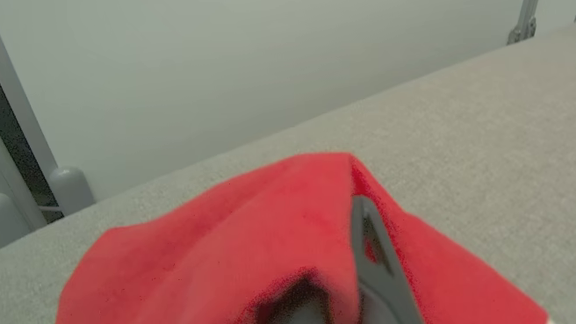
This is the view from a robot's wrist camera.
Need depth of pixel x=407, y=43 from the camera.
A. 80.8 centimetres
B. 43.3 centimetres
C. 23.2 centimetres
A
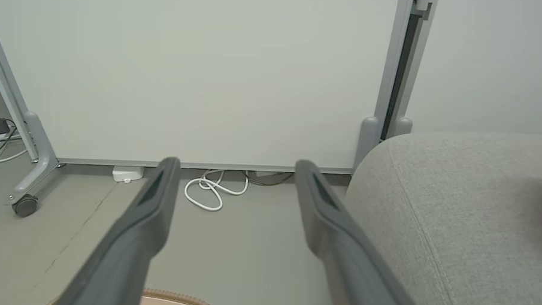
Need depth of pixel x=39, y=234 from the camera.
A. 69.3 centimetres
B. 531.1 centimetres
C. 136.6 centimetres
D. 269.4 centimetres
A
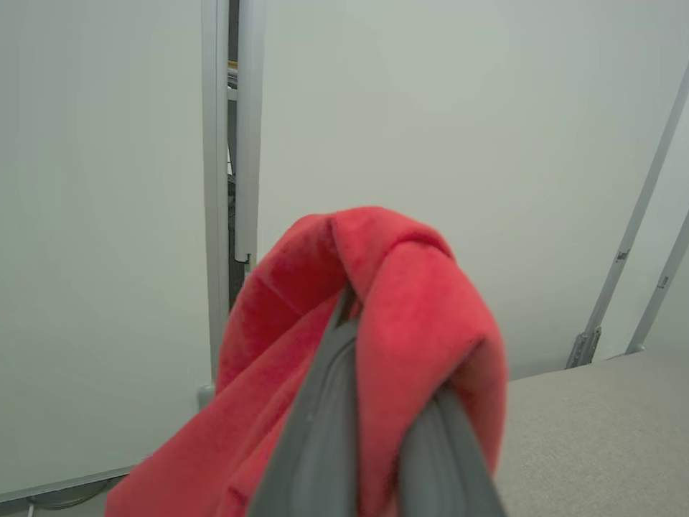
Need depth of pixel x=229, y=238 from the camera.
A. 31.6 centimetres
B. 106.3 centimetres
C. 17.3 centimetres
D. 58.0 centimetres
D
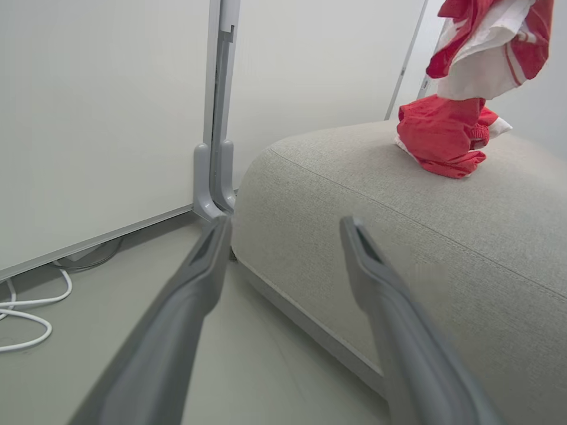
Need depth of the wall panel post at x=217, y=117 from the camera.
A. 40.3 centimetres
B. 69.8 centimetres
B
